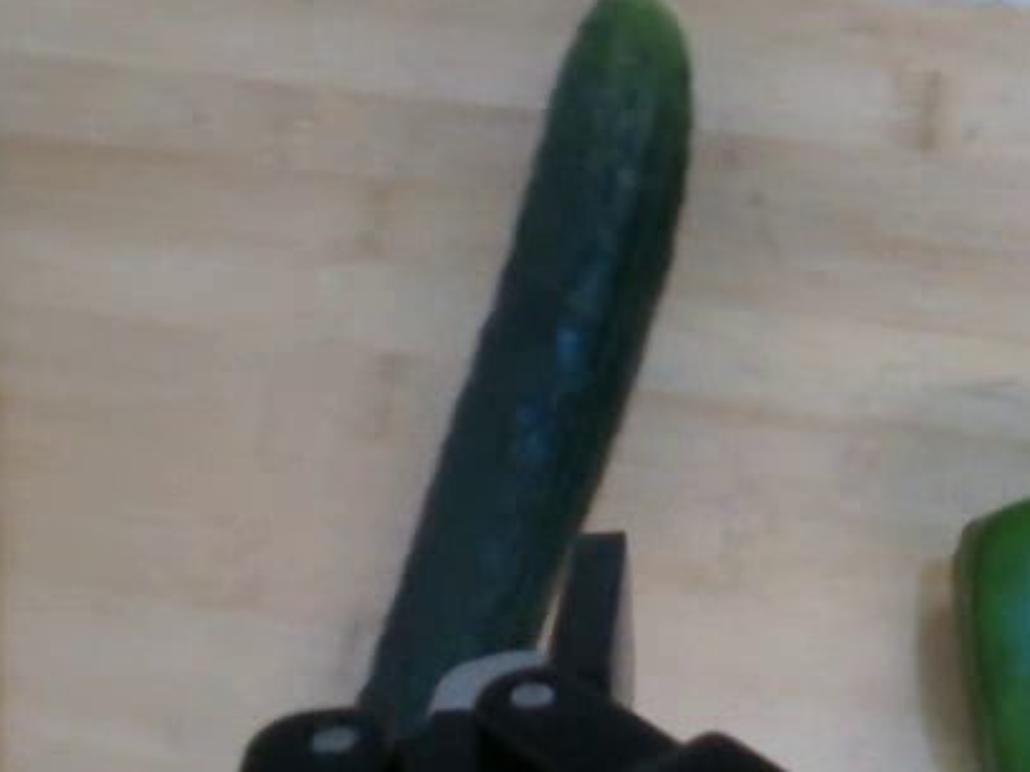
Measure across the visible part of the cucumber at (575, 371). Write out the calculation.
Real span ~ 3.7 cm
Endpoints: (478, 341), (628, 388)
Span in pixels = sqrt((628 - 478)**2 + (388 - 341)**2) = 157 px
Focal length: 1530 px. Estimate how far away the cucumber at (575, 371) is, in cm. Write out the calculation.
Distance = focal length * real span / span in pixels = 1530 * 3.7 / 157 = 36.1 cm
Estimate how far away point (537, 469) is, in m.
0.345
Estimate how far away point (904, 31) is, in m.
0.411
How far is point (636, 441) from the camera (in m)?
0.379
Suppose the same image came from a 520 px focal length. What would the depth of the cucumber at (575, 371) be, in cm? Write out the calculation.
Distance = focal length * real span / span in pixels = 520 * 3.7 / 157 = 12.3 cm
